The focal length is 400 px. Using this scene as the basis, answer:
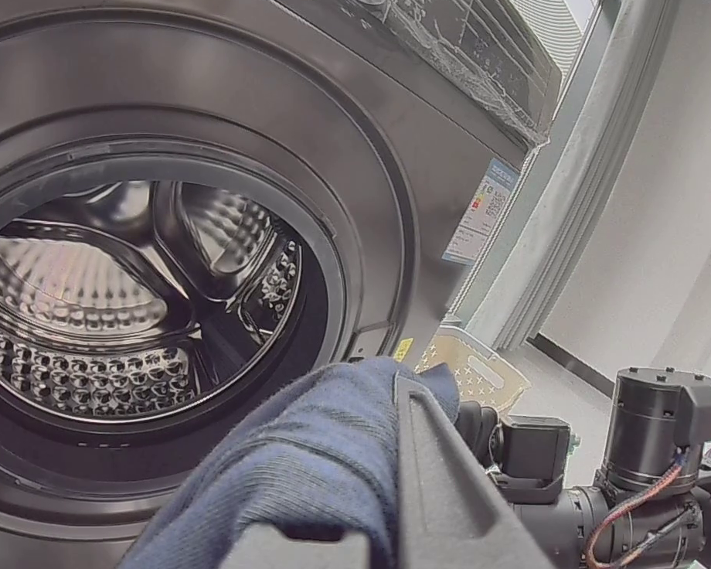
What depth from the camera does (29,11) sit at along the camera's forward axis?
121 millimetres

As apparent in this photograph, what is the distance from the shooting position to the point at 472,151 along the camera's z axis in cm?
33.1

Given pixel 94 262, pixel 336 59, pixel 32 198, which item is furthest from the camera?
pixel 94 262

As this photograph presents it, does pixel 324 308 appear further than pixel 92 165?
Yes

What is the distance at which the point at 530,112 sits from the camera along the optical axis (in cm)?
34.0

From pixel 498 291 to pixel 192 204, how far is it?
5.431 feet

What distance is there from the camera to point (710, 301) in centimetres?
176.1

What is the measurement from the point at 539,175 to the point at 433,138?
1.74 metres

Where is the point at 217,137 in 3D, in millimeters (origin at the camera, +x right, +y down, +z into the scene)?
(-81, -81, 214)

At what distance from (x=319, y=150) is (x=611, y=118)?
197.2cm

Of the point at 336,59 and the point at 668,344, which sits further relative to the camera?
the point at 668,344

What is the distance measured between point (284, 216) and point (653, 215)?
2.42 meters

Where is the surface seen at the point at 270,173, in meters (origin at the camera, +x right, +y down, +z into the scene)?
(-0.054, -0.068, 0.244)

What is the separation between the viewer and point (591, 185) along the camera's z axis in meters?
1.78

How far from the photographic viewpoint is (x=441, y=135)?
0.985 ft

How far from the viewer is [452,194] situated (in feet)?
1.14

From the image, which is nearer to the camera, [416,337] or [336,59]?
[336,59]

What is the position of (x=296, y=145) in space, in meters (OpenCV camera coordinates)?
(-0.039, -0.088, 0.246)

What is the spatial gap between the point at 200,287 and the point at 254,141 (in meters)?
0.43

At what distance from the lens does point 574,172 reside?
163.5 centimetres

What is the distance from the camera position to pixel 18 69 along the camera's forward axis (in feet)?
0.45

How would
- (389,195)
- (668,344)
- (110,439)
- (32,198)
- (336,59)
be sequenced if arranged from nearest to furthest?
(32,198) < (336,59) < (389,195) < (110,439) < (668,344)

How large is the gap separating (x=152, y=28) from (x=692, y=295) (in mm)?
2558
